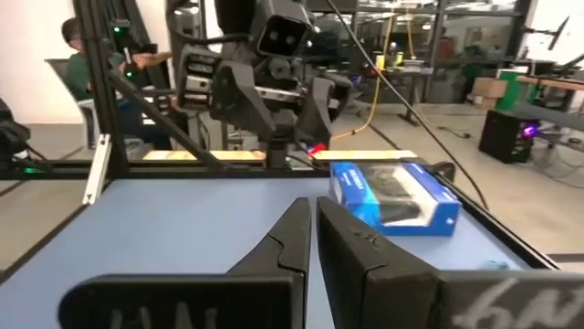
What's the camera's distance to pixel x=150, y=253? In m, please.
0.44

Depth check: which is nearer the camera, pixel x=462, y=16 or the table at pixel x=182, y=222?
table at pixel x=182, y=222

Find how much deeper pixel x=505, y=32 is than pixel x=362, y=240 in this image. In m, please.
4.32

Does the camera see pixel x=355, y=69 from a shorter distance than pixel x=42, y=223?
no

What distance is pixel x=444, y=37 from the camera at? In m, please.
4.38

